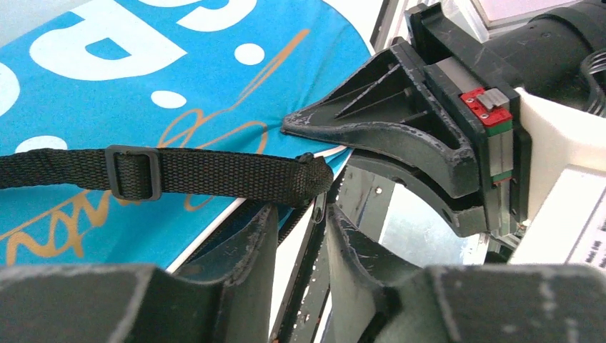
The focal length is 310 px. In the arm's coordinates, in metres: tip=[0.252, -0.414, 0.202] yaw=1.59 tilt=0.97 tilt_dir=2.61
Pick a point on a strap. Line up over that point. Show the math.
Strap: pixel (141, 173)
Where the gripper would land: (301, 209)
Offset right in the image ≈ -0.067 m
Offset up in the image ≈ 0.020 m
Image right, in the arm's axes = (cos(yaw), sin(yaw)) = (cos(1.59), sin(1.59)) = (-0.019, 1.000)
Image up, in the arm's axes = (-sin(yaw), cos(yaw)) = (-1.000, -0.019)
Move = offset right × image right + offset up × image up = -0.067 × (-0.019, 1.000) + 0.020 × (-1.000, -0.019) = (-0.019, -0.067) m
Goal = tip + move = (0.252, -0.414) + (-0.019, -0.067) = (0.233, -0.481) m
Length of the move = √((-0.019)² + (-0.067)²) = 0.070 m
Lined up before moving (within 0.02 m)? 0.070 ≥ 0.02, so no
